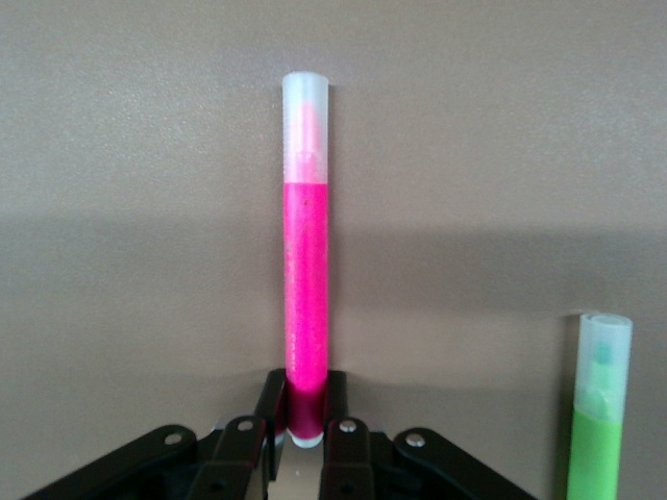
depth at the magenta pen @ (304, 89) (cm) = 13.2
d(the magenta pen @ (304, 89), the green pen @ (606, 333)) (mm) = 133
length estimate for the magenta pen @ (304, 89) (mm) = 132
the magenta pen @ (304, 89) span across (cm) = 1.5
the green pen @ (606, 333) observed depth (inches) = 5.5
